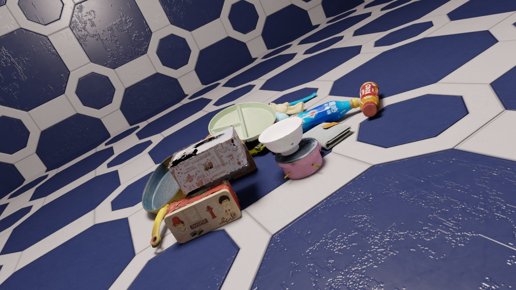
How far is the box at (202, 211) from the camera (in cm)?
88.9
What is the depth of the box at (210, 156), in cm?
96.8
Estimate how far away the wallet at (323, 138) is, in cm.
104.5
